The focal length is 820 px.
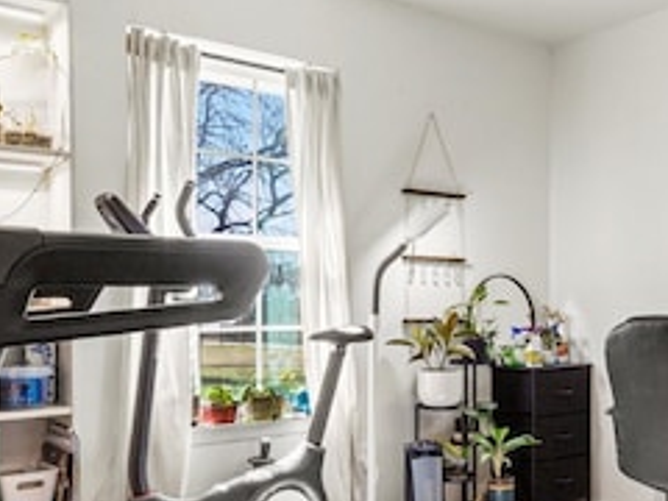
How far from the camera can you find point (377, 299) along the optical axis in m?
3.96

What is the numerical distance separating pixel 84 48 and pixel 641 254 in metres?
2.80

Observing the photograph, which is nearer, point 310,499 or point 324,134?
point 310,499

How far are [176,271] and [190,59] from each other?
107 inches

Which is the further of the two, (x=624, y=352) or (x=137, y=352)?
(x=137, y=352)

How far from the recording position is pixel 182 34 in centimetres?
365

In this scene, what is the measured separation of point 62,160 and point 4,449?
1.06 metres

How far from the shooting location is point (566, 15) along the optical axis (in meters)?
4.33

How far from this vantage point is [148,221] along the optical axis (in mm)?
3298

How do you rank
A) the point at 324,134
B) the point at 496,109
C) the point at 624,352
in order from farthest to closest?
the point at 496,109 → the point at 324,134 → the point at 624,352

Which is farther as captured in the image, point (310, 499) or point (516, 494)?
point (516, 494)

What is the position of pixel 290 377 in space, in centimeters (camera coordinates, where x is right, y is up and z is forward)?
(-18, -61, 392)

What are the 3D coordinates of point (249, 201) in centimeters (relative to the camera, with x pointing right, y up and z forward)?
(-36, 21, 393)

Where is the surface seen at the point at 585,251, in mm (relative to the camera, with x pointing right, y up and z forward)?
(1447, -10, 4502)

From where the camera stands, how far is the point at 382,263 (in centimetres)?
407

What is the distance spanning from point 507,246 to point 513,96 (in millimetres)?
868

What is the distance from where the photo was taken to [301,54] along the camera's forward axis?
395 centimetres

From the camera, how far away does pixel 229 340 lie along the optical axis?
12.6 ft

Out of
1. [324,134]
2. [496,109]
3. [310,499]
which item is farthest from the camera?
[496,109]

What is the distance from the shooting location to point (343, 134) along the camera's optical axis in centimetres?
405

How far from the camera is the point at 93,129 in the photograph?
3397mm

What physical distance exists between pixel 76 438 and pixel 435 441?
72.3 inches

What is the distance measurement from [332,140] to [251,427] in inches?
53.8
